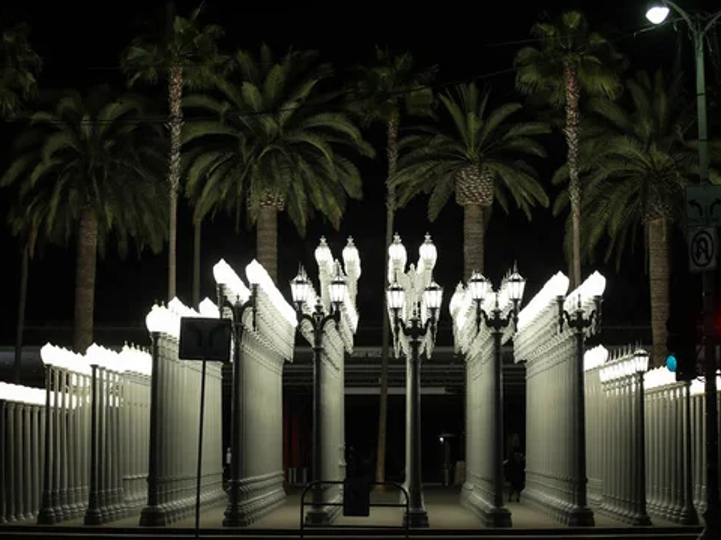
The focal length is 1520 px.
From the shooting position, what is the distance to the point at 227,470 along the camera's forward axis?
53.8 meters

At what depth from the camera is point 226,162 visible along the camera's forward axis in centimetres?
4964

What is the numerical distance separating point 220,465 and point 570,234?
726 inches

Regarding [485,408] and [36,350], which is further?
[36,350]

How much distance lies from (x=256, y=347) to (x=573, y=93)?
66.6 feet

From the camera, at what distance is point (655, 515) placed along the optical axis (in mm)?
32141

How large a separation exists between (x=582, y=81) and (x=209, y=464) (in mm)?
20647

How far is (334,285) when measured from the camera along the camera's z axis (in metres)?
29.0

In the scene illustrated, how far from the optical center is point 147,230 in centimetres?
5228

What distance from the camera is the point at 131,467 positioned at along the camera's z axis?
107 ft

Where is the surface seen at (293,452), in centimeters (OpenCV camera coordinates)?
(-263, 718, 6006)

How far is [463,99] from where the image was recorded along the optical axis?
5170 cm

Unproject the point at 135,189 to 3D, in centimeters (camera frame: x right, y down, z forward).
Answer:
(-727, -260, 4943)

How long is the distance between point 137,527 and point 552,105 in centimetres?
2921

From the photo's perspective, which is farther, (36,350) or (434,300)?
(36,350)

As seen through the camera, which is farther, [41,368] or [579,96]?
[41,368]

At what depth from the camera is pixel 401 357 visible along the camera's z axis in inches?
2306

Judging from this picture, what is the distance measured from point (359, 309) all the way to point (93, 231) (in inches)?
1042

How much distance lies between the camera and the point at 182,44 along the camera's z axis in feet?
163

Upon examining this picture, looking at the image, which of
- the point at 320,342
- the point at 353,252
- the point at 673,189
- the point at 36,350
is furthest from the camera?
the point at 36,350

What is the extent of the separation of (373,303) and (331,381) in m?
39.0

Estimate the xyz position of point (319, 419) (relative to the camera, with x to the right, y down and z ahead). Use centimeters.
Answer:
(-78, 282, 2875)

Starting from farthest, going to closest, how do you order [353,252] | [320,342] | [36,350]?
[36,350] → [353,252] → [320,342]
